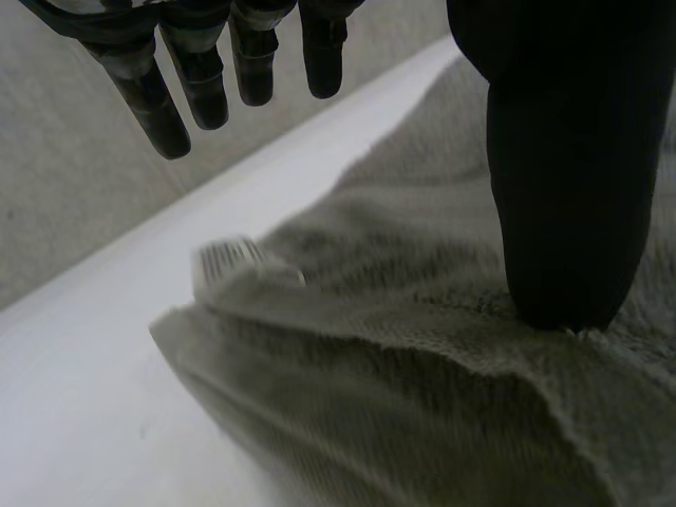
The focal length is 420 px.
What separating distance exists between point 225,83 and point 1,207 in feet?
1.180

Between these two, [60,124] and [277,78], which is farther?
[277,78]

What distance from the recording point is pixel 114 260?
0.543 metres

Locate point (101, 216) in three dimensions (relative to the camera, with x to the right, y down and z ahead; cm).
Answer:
(-34.9, -6.1, 60.7)

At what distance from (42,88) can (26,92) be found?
1.9 cm

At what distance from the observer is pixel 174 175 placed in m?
0.651

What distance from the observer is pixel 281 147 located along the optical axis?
26.45 inches

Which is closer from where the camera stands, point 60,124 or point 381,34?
point 60,124

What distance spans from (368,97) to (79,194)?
0.480m

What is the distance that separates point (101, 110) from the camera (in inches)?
23.01

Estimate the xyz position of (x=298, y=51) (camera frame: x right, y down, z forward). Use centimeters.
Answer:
(-7.1, -35.8, 71.8)

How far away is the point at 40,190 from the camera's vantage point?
56.3 centimetres

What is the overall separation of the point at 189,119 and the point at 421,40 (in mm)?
514

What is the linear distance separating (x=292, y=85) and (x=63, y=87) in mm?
344

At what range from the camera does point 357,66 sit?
78.7 centimetres

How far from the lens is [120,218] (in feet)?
2.036

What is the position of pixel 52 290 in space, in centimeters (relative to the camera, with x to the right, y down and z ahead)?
(-37.8, 4.5, 54.2)

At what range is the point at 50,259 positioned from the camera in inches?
22.92

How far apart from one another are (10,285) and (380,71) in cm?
71.6

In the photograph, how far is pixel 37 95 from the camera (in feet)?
1.783

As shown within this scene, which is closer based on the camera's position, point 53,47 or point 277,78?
point 53,47
